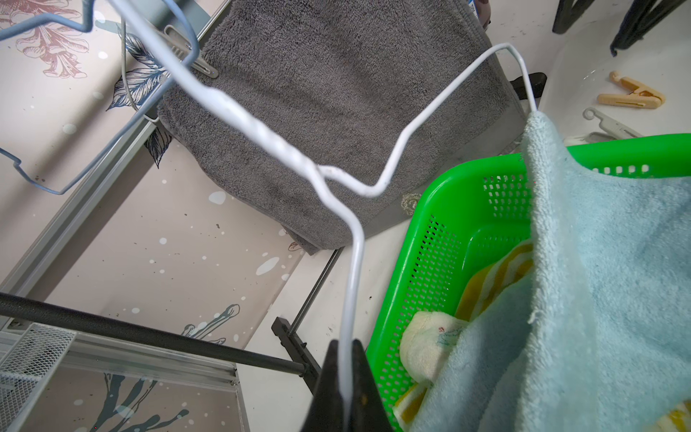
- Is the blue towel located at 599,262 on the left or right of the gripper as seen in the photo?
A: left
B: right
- B
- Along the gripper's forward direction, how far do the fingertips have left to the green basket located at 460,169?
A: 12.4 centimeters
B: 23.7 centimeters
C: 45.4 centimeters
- B
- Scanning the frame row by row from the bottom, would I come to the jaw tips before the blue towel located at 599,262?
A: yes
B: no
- A
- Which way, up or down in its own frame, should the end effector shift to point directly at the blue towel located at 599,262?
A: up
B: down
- B
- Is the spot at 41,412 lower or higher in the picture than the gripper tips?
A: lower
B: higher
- A
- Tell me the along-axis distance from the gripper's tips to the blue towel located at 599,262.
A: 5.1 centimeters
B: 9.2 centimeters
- B
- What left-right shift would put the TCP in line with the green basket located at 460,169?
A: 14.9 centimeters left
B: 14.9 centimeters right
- B
